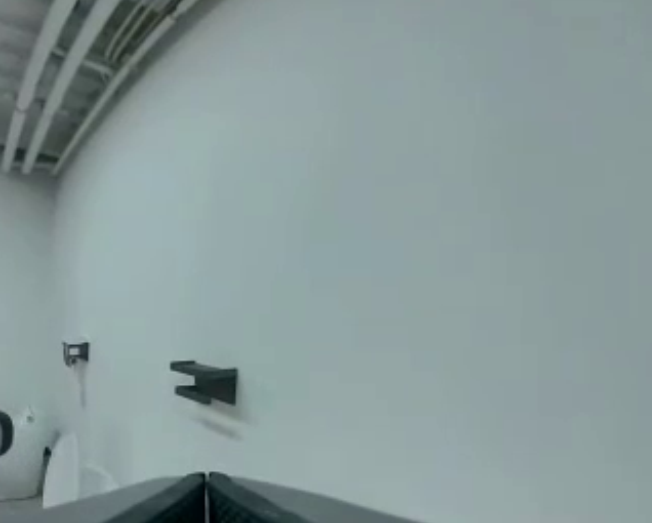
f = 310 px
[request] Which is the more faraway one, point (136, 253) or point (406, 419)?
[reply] point (136, 253)
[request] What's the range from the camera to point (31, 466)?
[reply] 102.1 cm
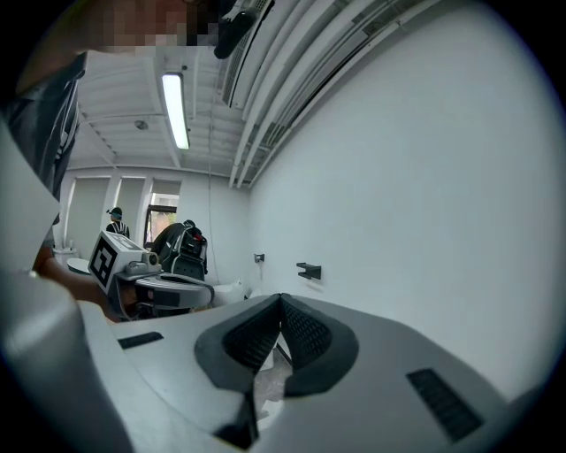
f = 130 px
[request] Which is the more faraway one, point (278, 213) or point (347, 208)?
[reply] point (278, 213)
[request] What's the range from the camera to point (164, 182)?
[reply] 221.2 cm
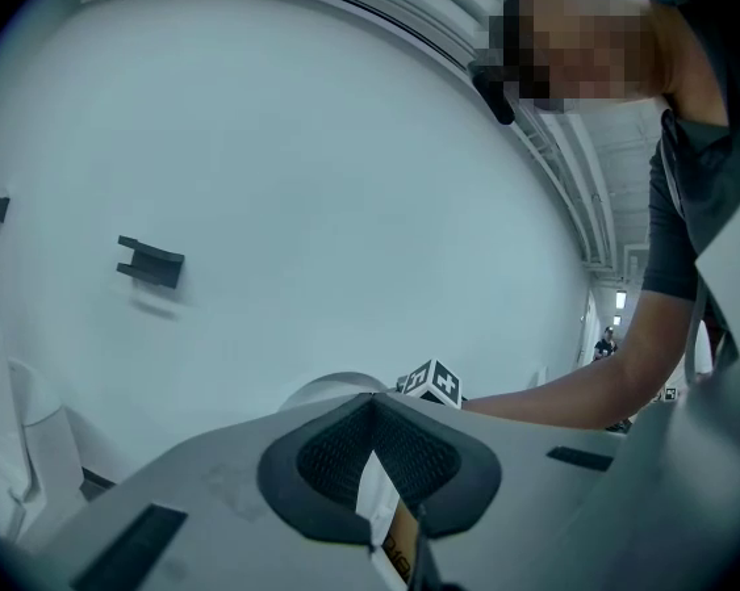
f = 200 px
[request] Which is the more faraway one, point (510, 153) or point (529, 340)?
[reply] point (529, 340)
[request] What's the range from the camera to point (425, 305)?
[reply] 75.3 cm
